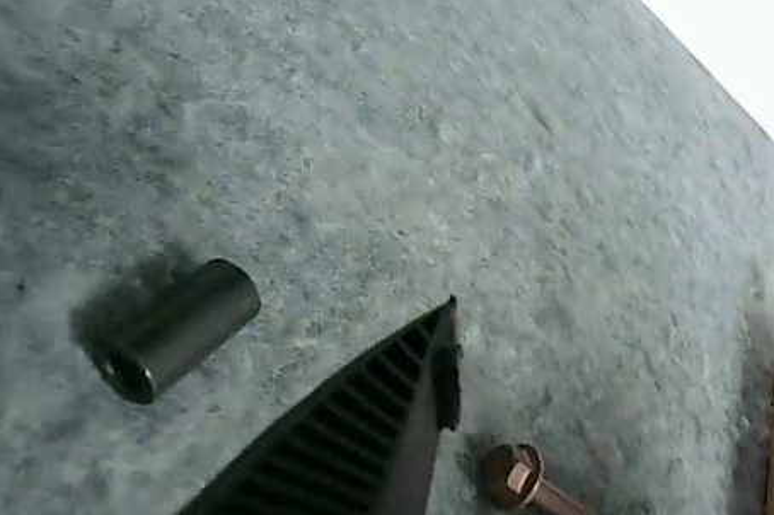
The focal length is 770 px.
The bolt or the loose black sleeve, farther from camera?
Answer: the bolt
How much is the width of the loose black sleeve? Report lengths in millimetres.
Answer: 18 mm
